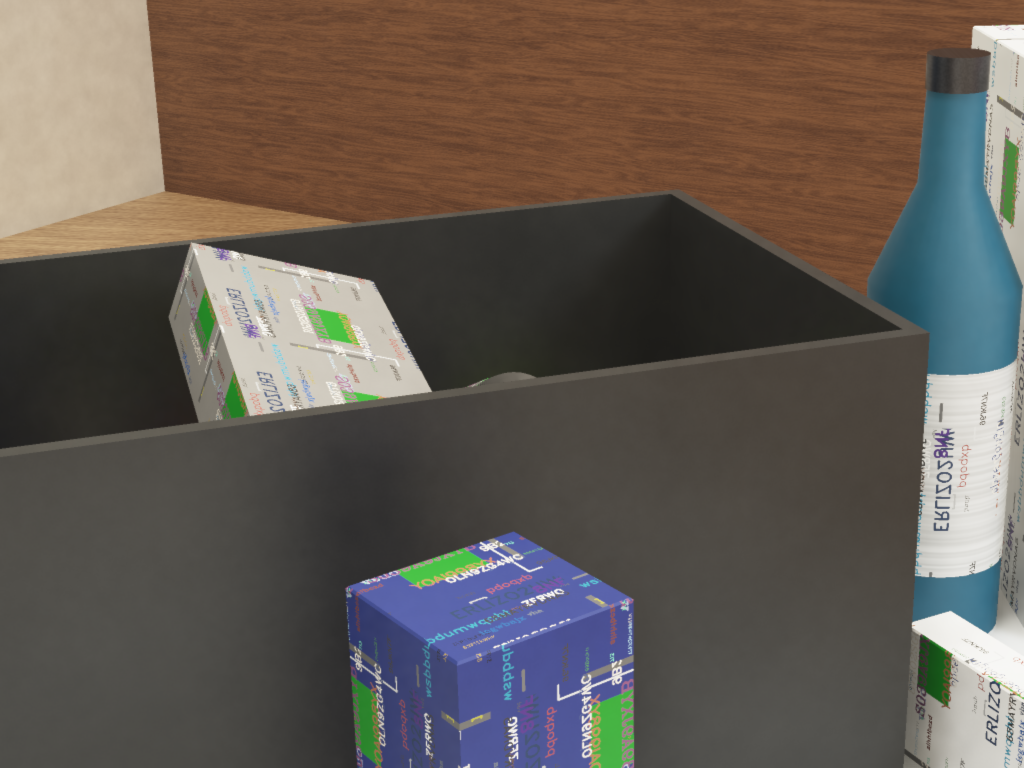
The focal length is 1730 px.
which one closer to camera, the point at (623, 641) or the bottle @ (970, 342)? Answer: The point at (623, 641)
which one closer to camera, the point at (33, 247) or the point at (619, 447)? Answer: The point at (619, 447)
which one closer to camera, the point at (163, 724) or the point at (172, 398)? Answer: The point at (163, 724)
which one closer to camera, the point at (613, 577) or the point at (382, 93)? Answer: The point at (613, 577)
